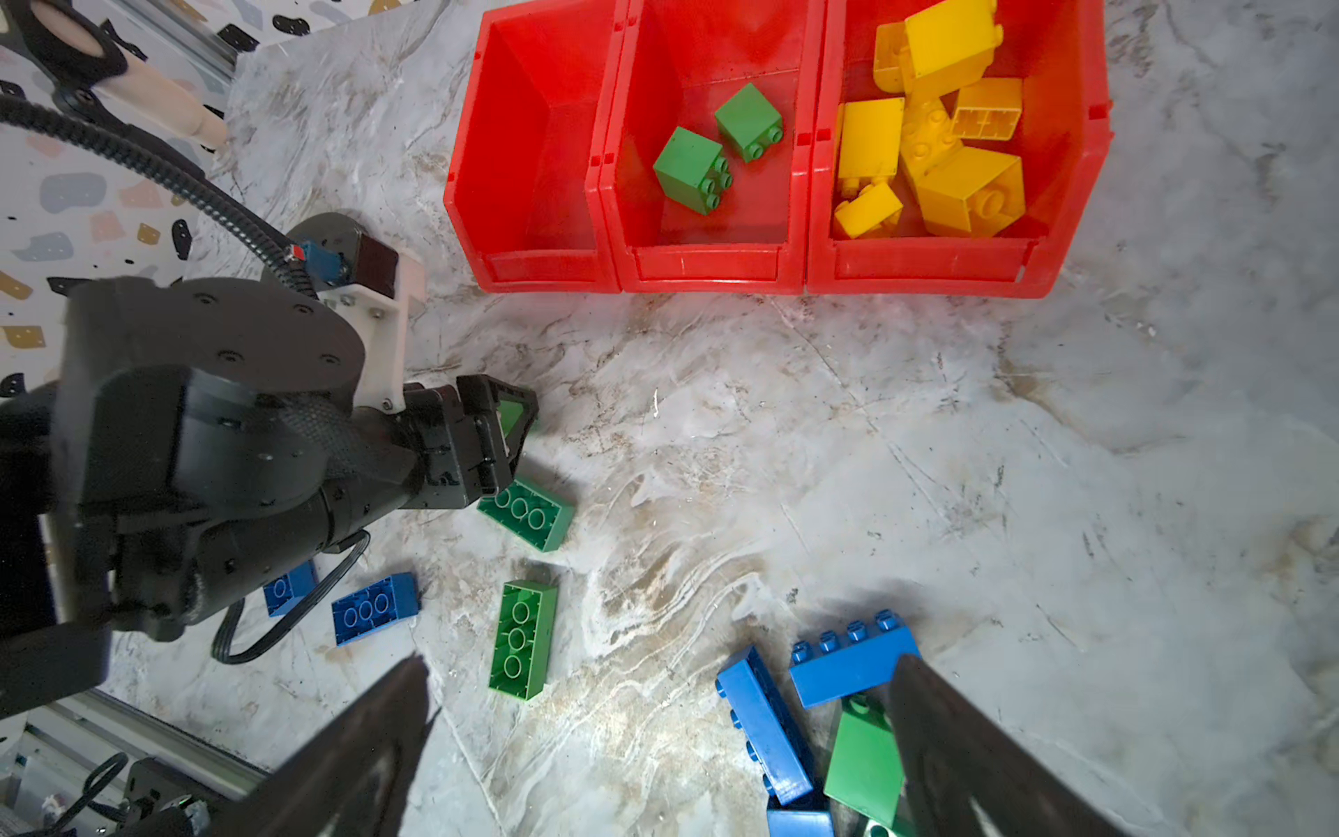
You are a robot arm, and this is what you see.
Input: Any idea how wide the green square brick near x=694, y=178 is (cm)? Number only.
Output: 5.1
Input: Depth estimate for the square yellow lego near x=969, y=196, please. In cm, please. Number only.
Output: 24.0
Input: Could you estimate how far the green square brick near x=694, y=178 is from the camera (cm)? Number only.
Output: 31.2
Input: what is distance between the square yellow lego near x=969, y=196 and the green square brick near x=694, y=178
In cm, please. Number only.
Output: 15.9
